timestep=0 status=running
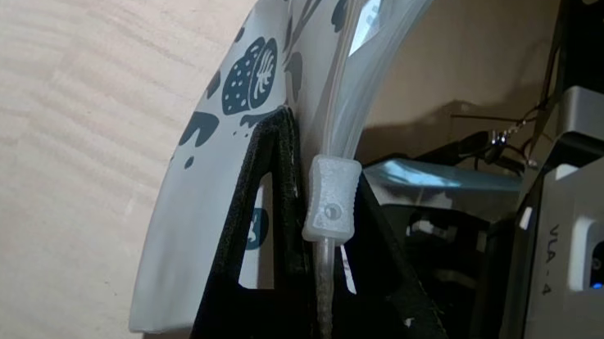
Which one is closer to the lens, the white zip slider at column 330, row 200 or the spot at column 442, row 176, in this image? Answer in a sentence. The white zip slider at column 330, row 200 is nearer.
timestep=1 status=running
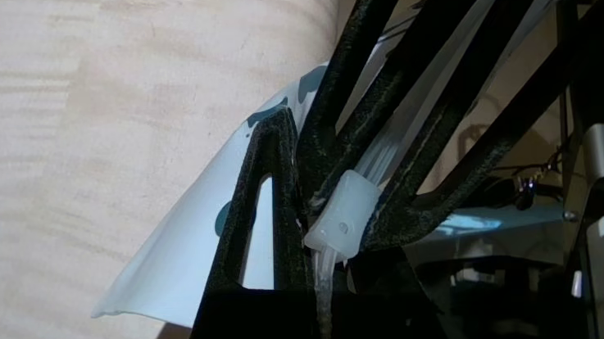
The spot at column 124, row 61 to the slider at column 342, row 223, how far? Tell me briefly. Just about 216 millimetres.
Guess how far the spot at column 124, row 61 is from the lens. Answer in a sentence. The camera is 263 millimetres from the spot at column 124, row 61.
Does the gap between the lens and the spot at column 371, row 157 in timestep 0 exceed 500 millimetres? yes
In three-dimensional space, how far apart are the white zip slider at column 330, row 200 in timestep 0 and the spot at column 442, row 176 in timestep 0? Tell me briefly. Somewhere around 783 millimetres.
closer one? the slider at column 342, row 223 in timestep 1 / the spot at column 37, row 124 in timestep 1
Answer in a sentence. The slider at column 342, row 223 in timestep 1 is closest.
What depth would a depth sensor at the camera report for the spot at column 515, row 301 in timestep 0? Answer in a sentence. Its depth is about 494 millimetres.
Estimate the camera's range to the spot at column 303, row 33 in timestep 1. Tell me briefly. 286 millimetres, roughly.
